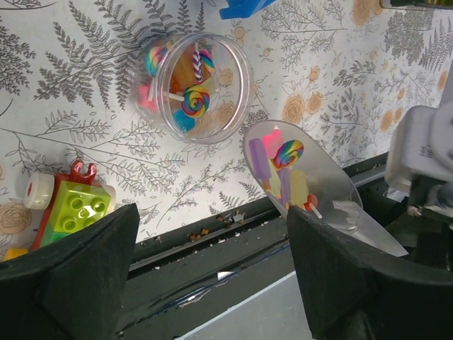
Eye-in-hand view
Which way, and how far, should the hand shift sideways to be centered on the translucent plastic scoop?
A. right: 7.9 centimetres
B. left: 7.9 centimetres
A. right: 7.9 centimetres
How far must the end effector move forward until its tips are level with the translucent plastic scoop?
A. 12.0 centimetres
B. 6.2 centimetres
B. 6.2 centimetres
